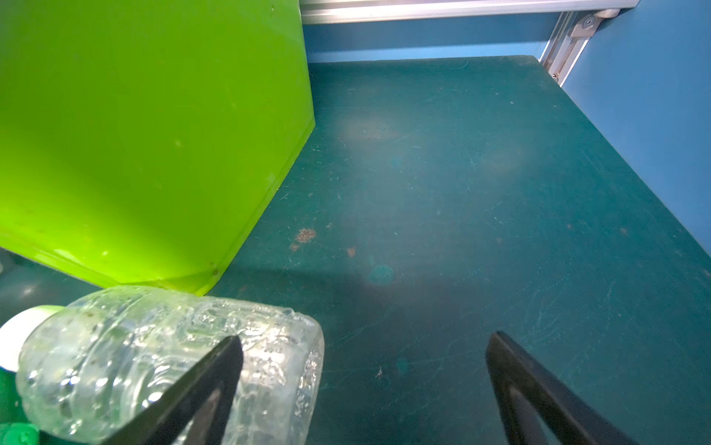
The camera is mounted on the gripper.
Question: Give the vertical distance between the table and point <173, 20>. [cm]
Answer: 14.1 cm

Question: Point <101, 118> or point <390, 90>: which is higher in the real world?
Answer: Point <101, 118>

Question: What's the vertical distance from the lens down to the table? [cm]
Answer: 17.8 cm

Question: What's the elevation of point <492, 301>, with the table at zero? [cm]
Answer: 0.0 cm

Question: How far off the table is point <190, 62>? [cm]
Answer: 12.4 cm

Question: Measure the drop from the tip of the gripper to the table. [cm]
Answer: 7.3 cm

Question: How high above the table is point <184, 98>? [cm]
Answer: 11.2 cm

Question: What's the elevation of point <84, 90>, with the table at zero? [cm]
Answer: 13.4 cm

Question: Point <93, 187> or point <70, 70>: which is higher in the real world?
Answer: Point <70, 70>

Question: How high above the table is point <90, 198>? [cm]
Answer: 10.1 cm

